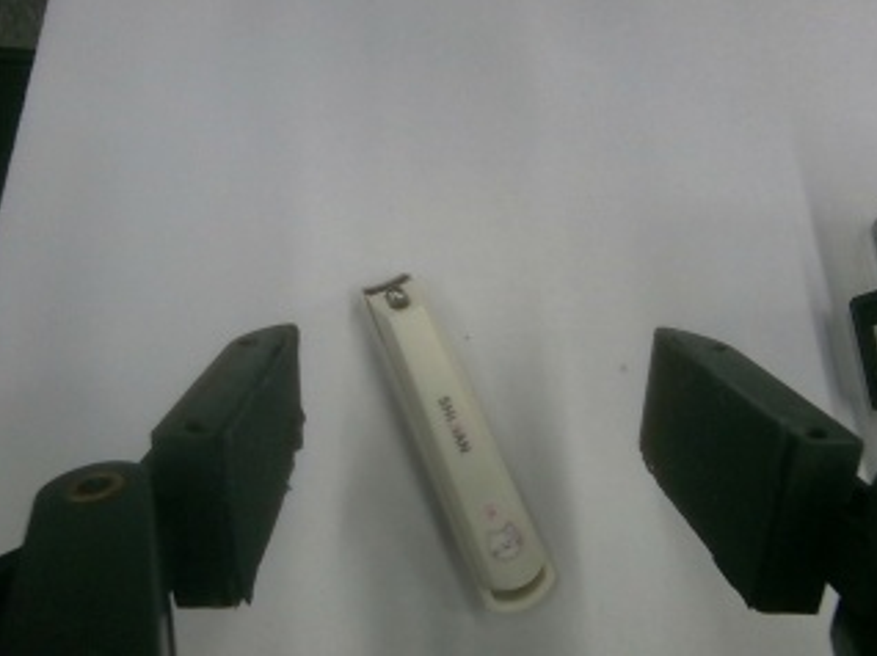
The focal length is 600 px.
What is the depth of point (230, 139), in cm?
14.5
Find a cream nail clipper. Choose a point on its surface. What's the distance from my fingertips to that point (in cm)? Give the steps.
Where the fingertips would meet: pixel (465, 371), depth ≈ 11.2 cm
Cream nail clipper: pixel (495, 530), depth ≈ 11.8 cm
Ahead = object depth − fingertip depth = 11.8 − 11.2 = 0.6 cm
Right of the fingertips ≈ 0.6 cm
Down from the fingertips ≈ 3.2 cm
Distance = √(ahead² + right² + down²) = √(0.6² + 0.6² + 3.2²) = 3.3 cm
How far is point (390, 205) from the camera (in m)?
0.143
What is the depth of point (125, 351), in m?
0.129
